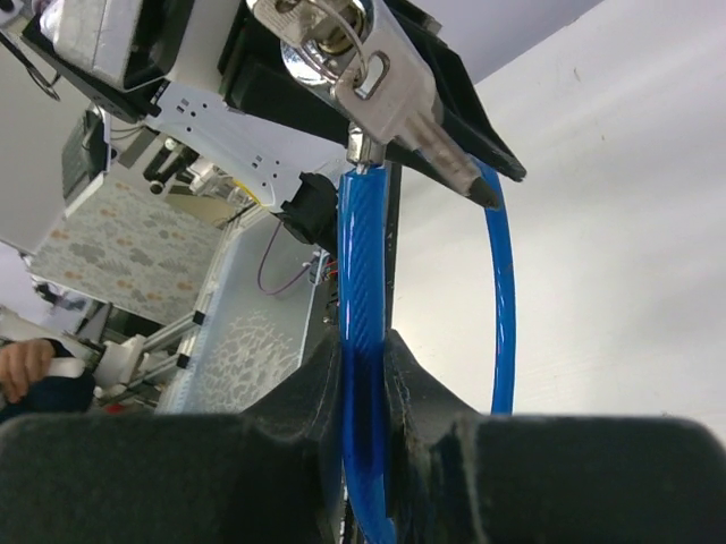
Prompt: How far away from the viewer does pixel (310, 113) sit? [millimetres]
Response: 184 mm

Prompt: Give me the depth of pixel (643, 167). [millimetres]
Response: 429 mm

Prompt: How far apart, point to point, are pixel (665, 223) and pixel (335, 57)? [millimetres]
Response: 387 mm

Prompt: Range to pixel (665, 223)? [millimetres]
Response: 385 mm

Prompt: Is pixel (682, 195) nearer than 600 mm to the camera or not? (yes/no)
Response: yes

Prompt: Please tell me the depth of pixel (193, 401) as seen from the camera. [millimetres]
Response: 818 mm

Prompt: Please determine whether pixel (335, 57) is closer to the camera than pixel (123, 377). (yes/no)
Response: yes

